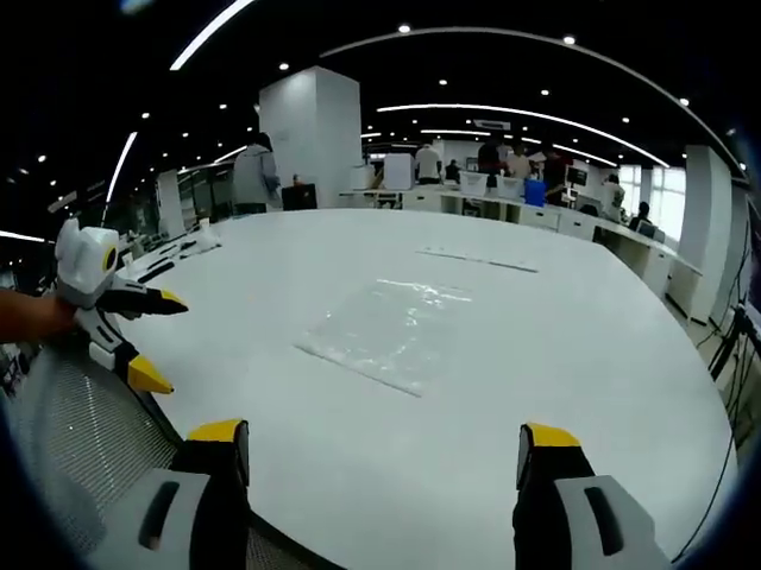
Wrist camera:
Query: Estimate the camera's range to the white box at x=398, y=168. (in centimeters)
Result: Its depth is about 225.6 cm.
